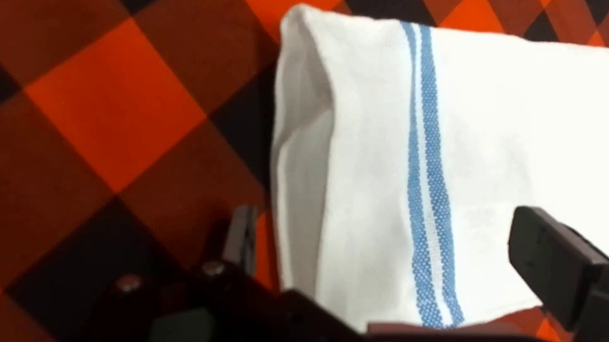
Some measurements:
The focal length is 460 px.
Input: Please tell me the depth of the towel @ (490, 124) as seen from the camera. Answer in inches. It may not be in the frame, in which case answer "unknown".
Output: 8.8
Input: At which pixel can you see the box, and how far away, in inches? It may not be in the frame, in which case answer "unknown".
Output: unknown
Input: Estimate depth: pixel (363, 228). Answer in inches.
Output: 6.9
Input: Let me know the depth of pixel (322, 282). Answer in inches.
Output: 6.0
